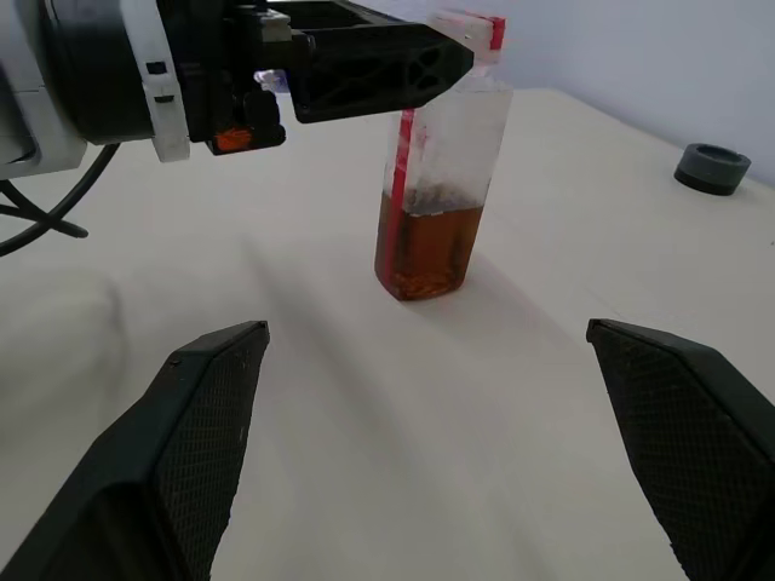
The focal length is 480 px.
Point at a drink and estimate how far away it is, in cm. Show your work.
Position in the image: (424, 248)
Edge pixels: (376, 244), (469, 257)
Size in the image = √((469 − 376)² + (257 − 244)²) = 94 px
Physical size ≈ 5.9 cm
Depth = focal length × physical size / size in the image = 480 × 5.9 / 94 = 30.1 cm
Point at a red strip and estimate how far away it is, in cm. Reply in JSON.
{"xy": [389, 241], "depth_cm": 29.0}
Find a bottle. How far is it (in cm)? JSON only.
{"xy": [440, 168], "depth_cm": 25.7}
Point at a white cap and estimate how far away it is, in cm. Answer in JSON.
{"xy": [480, 33], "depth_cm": 20.6}
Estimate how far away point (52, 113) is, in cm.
14.2
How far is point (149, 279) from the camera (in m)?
0.298
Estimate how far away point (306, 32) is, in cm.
14.2
